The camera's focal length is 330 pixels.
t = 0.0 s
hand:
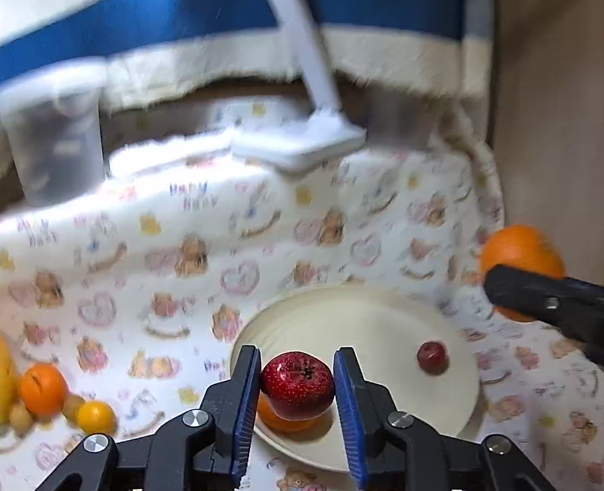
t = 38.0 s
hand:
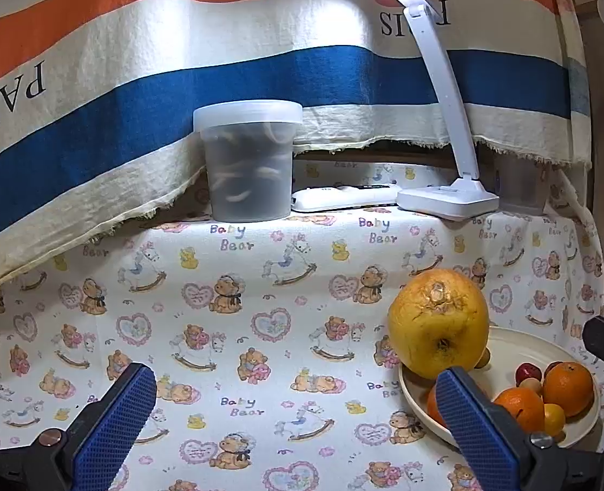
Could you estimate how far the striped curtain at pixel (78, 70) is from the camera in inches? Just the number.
7.9

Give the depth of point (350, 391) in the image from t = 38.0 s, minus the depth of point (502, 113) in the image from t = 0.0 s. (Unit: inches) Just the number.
-2.5

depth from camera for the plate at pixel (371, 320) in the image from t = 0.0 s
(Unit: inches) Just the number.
11.9

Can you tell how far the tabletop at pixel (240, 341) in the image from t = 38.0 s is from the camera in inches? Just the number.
11.6

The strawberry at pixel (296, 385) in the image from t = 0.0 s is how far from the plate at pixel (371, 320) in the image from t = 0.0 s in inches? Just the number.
8.3

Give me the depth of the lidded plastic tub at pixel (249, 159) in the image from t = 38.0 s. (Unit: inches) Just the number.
11.0

